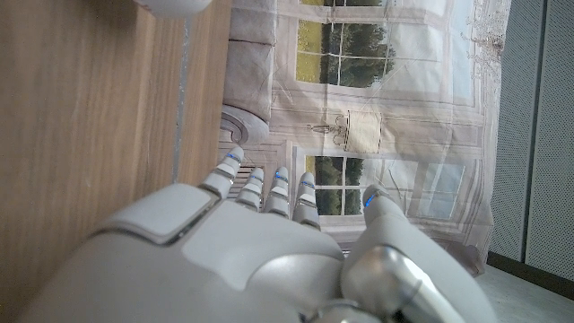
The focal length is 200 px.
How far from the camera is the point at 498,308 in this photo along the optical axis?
0.786 meters

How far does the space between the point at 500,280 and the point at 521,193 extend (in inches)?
17.50

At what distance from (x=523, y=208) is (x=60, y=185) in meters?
1.693

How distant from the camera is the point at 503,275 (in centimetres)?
109.0

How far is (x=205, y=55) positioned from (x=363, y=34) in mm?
436

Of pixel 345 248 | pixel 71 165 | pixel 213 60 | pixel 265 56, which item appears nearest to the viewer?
pixel 71 165

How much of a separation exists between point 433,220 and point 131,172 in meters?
0.792

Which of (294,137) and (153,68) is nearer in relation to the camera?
(153,68)

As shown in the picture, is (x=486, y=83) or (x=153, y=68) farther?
(x=486, y=83)

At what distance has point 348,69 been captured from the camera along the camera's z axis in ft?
1.864

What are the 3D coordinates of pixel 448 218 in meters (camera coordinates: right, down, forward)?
(0.517, 0.151, 0.653)

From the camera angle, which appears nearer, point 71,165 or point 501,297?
point 71,165

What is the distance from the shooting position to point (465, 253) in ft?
2.241

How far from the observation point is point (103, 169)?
0.141 metres

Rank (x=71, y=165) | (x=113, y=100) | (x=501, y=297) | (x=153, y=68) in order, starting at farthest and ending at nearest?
(x=501, y=297), (x=153, y=68), (x=113, y=100), (x=71, y=165)

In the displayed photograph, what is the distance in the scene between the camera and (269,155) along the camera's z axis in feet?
1.831

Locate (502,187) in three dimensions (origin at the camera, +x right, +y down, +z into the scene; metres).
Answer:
(1.221, 0.103, 1.149)

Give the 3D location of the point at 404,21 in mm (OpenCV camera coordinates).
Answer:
(305, -367, 537)

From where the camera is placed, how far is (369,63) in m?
0.564

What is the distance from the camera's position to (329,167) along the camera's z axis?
0.596 m

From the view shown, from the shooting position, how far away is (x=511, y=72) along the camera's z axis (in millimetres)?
1162

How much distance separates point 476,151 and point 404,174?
22.2 cm

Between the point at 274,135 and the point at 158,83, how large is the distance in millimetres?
371
